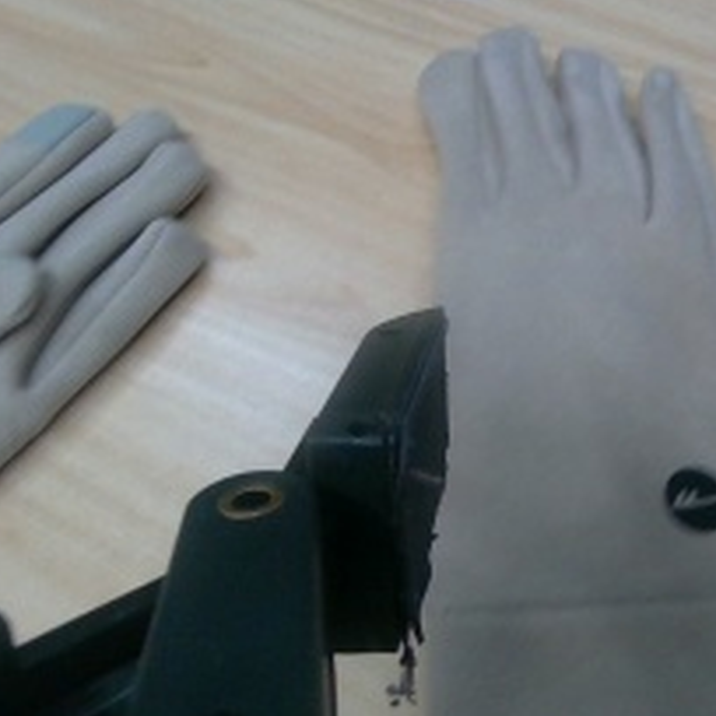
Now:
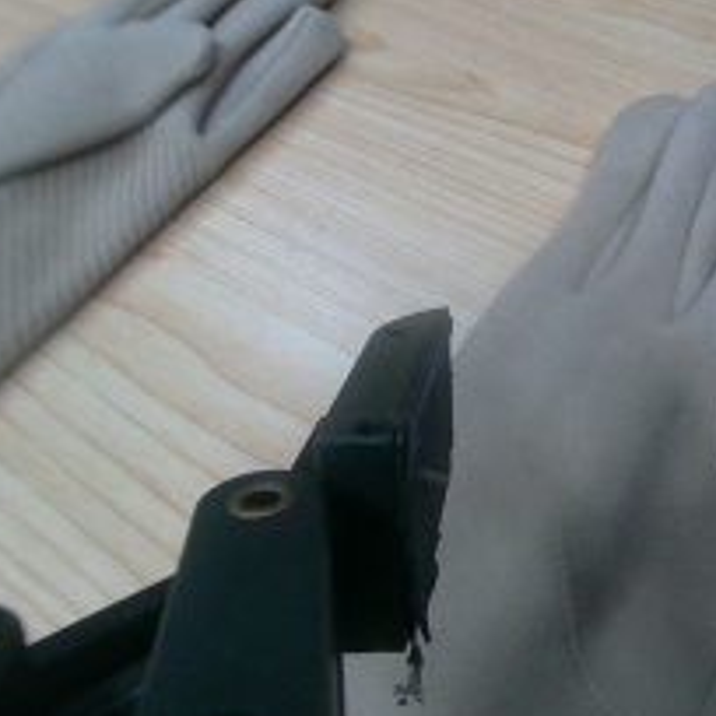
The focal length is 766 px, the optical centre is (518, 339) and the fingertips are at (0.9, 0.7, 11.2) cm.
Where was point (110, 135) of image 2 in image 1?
out of view
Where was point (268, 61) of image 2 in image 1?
[111, 288]
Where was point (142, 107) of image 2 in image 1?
out of view
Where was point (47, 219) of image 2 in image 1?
out of view
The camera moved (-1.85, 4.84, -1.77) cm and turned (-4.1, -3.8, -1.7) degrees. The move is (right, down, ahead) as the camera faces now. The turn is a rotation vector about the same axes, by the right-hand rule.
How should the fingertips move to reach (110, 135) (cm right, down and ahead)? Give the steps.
Match in image 1: out of view, so can't triangulate
Depth ≈ 18.9 cm
Right of the camera = (x − centre x) × depth ÷ focal length = (110 − 518) × 18.9 ÷ 766 = -10.1 cm
Down from the camera = (y − centre y) × depth ÷ focal length = (135 − 339) × 18.9 ÷ 766 = -5.0 cm
Offset = (right, down, depth) − fingertips = (-10.1, -5.0, 18.9) − (0.9, 0.7, 11.2) = (-11.0, -5.7, 7.7) cm
Would the fingertips close on that exact spot? no
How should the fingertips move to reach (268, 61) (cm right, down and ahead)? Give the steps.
Match in image 1: (111, 288)
Lens distortion: small
Corrected for the turn = (111, 288) rotated by (4.1, 3.8, 1.7) degrees = (174, 224)
Shift in y = 224 − 61 = 163 px
Pixels from centre = 224 − 339 = -115 px
Depth = (focal length × move down − pixels from centre × move ahead) ÷ shift = (766 × 4.84 − (-115) × (-1.77)) ÷ 163 = (3707.44 − 203.55) ÷ 163 = 3503.89 ÷ 163 = 21.5 cm
Right of the camera = (x − centre x) × depth ÷ focal length = (268 − 518) × 21.5 ÷ 766 = -7.0 cm
Down from the camera = (y − centre y) × depth ÷ focal length = (61 − 339) × 21.5 ÷ 766 = -7.8 cm
Offset = (right, down, depth) − fingertips = (-7.0, -7.8, 21.5) − (0.9, 0.7, 11.2) = (-7.9, -8.5, 10.3) cm
Would the fingertips close on that exact spot? no
